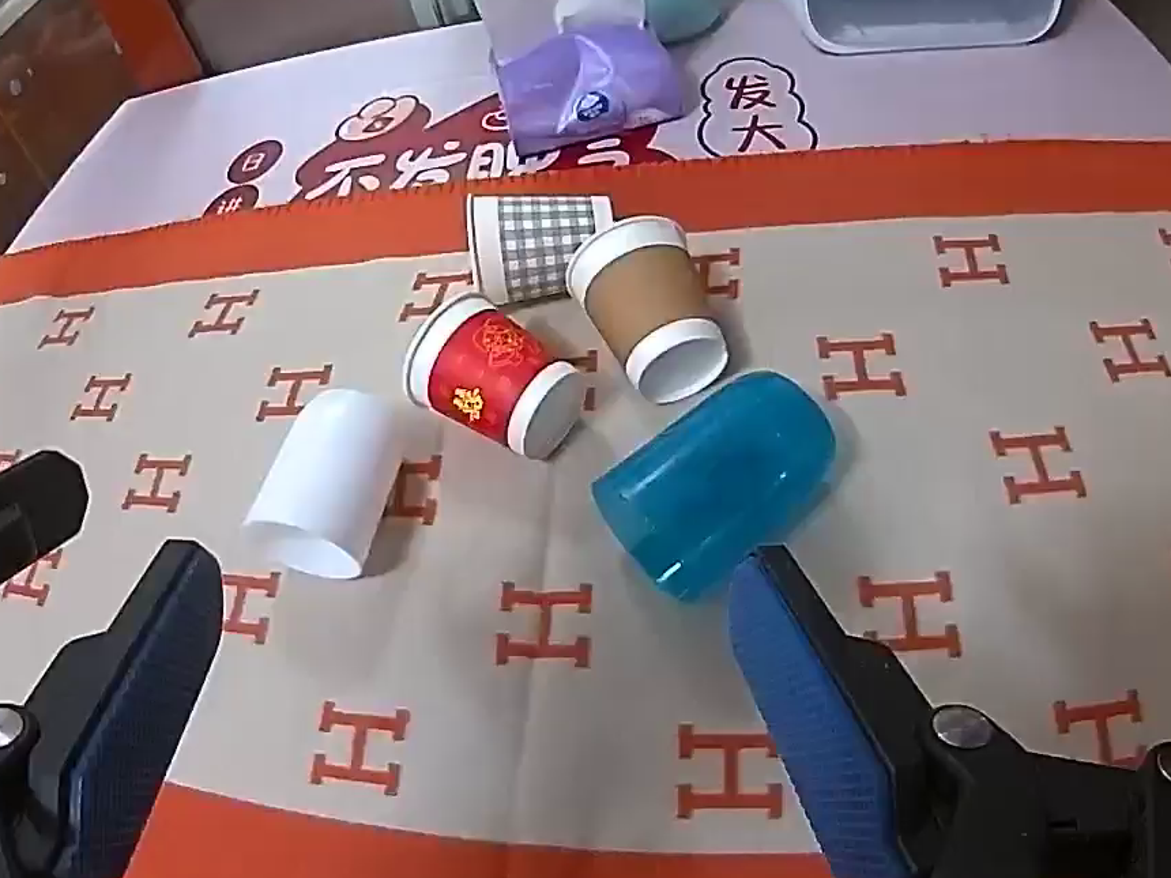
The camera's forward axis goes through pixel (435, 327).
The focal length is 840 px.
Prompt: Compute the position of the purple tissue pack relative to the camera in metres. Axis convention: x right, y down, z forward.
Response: (0.088, -0.210, 0.635)

